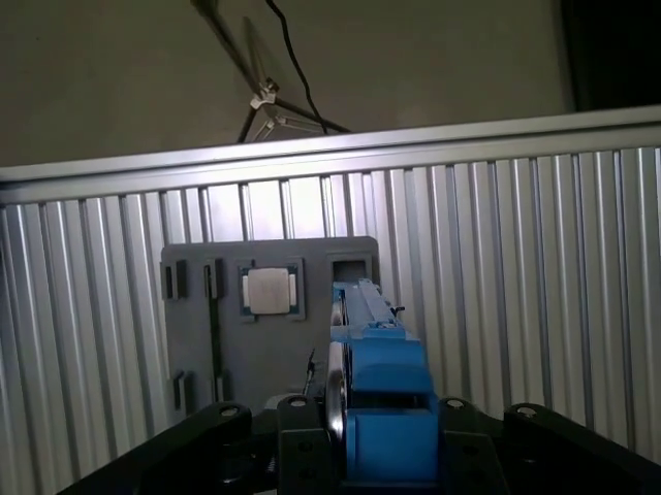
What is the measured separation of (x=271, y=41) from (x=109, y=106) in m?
0.508

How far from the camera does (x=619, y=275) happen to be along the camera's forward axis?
391 mm

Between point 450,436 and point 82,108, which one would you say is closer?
point 450,436

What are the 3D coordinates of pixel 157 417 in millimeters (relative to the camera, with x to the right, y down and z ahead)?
(-168, 160, 396)

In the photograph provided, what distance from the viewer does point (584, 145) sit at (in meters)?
0.389

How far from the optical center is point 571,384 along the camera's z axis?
0.395 m

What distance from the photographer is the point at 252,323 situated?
386 millimetres

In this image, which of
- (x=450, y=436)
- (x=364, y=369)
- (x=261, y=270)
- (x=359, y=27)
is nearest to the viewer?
(x=450, y=436)

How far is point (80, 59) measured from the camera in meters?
1.190

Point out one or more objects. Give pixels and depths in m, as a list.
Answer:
- grey fixture [197, 341]: 0.387 m
- disk [336, 392]: 0.117 m

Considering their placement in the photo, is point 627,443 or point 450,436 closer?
point 450,436

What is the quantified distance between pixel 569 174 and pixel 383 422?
37.6 cm

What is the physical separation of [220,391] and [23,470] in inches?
8.77

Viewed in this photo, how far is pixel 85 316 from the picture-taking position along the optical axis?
1.293 feet

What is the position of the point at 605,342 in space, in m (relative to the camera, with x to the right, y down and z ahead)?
(0.267, 0.087, 0.392)

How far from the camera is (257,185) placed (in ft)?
1.277

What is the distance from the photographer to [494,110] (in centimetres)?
114.9

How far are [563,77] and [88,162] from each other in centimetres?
124.1
